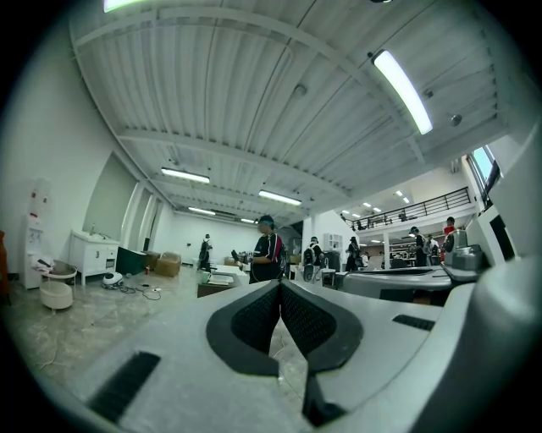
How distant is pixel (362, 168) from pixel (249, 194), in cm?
Straight line: 323.1 centimetres.
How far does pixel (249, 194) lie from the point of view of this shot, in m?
Roughly 4.083 metres from the viewpoint.
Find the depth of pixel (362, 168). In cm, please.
About 229.1 centimetres.
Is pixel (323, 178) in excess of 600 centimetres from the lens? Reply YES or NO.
NO.
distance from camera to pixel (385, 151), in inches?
I'd estimate 67.7 inches.
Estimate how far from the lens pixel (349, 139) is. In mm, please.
About 1714 millimetres from the camera.
